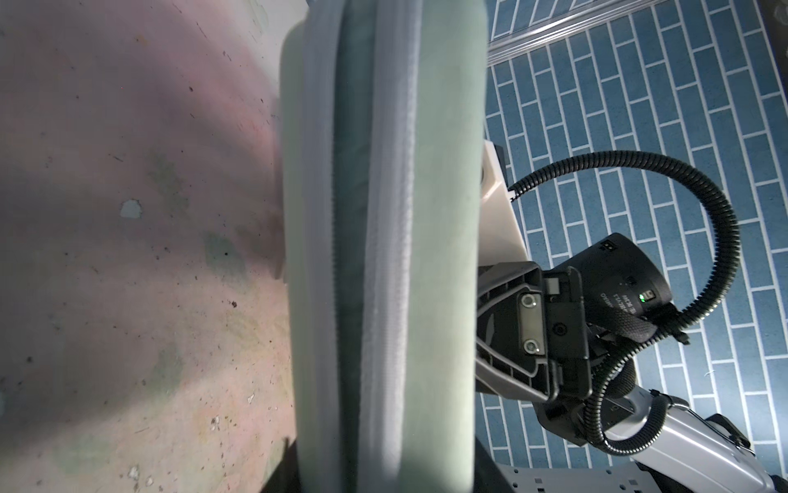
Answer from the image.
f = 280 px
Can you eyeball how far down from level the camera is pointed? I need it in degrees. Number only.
12
